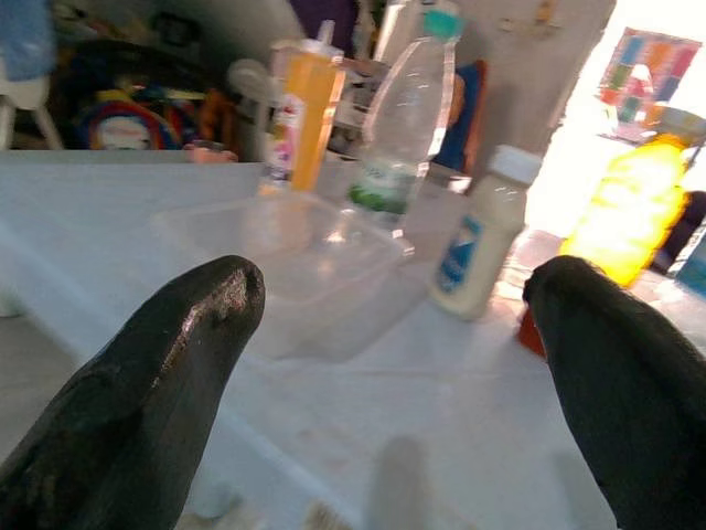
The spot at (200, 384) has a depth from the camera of 73mm.
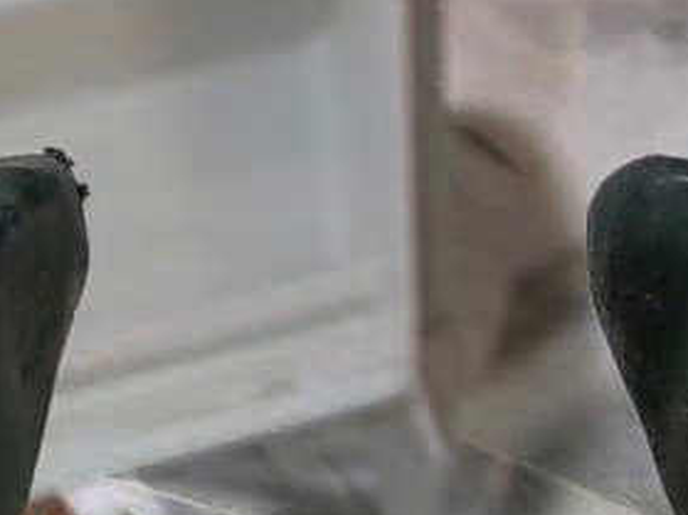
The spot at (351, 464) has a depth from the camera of 939mm.
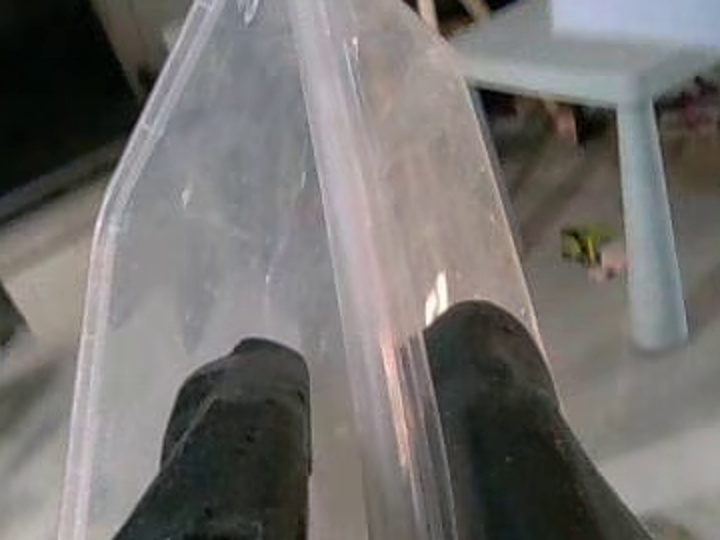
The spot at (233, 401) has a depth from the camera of 76mm.
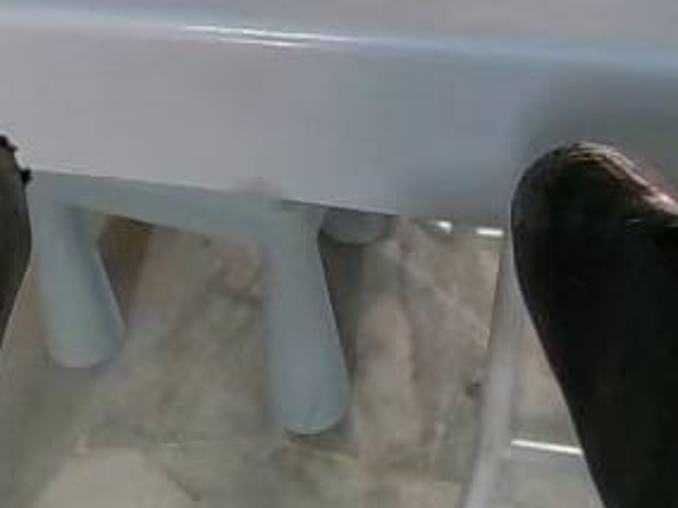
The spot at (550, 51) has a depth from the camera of 159mm.
